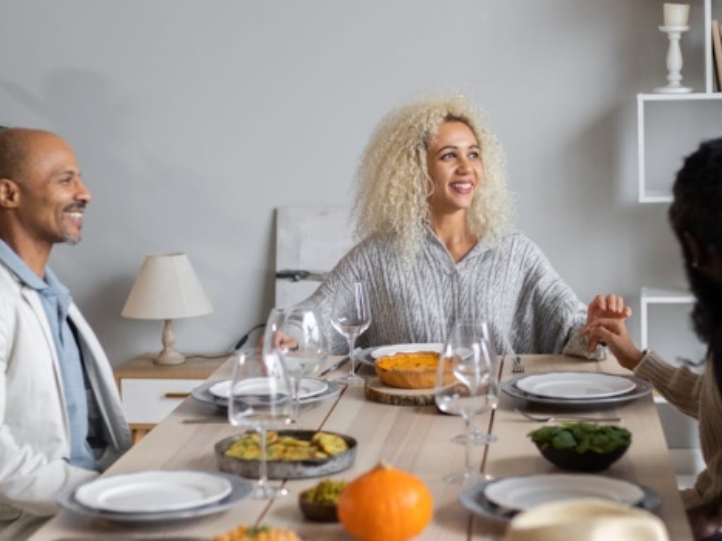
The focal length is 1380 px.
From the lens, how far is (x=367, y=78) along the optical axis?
4845 mm

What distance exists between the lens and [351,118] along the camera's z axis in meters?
4.87

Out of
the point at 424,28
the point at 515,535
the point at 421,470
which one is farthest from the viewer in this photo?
the point at 424,28

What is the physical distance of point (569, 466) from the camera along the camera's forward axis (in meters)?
2.12

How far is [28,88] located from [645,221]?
89.4 inches

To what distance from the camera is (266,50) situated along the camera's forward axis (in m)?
4.89

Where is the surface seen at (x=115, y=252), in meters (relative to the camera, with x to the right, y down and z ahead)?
(-0.90, -0.07, 5.07)

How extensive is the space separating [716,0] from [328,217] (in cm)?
153

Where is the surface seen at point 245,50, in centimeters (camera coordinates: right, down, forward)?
(-41, -78, 490)

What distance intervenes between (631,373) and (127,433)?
110cm

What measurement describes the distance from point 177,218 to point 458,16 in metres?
1.25

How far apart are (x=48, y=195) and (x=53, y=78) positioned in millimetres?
2368

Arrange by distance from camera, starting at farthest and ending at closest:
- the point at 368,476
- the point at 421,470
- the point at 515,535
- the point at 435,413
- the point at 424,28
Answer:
1. the point at 424,28
2. the point at 435,413
3. the point at 421,470
4. the point at 368,476
5. the point at 515,535

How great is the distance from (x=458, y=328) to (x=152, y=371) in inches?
109

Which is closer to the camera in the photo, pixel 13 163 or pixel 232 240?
pixel 13 163

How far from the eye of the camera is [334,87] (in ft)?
16.0

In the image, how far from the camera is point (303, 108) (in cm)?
490

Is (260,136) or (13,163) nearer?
(13,163)

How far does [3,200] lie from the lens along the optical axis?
9.05ft

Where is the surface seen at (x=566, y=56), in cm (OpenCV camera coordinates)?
(71, -74, 472)

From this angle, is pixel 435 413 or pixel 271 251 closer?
pixel 435 413

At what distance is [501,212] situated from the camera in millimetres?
3652

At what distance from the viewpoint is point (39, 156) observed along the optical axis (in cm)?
278
